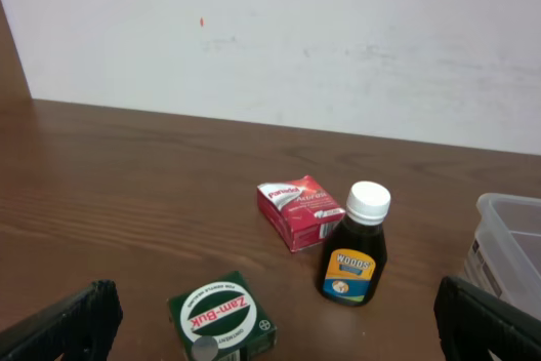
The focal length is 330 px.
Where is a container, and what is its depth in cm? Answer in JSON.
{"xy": [511, 274], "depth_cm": 21.5}
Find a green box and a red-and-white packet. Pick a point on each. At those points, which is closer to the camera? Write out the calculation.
Green box: at (224, 326), depth: about 23.8 cm
Red-and-white packet: at (298, 206), depth: about 35.1 cm
Comparison: 23.8 < 35.1
Closer to the camera: green box
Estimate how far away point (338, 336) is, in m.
0.264
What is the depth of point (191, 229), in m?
0.363
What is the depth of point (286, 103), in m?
0.591
